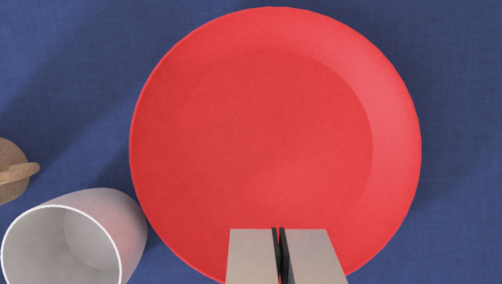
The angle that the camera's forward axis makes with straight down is 10 degrees.
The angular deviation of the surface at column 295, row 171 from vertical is 90 degrees.
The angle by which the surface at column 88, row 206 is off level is 89 degrees.
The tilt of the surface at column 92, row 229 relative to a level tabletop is 0 degrees.
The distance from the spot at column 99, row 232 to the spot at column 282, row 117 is 229 mm.
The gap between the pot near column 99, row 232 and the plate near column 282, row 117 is 13 mm.
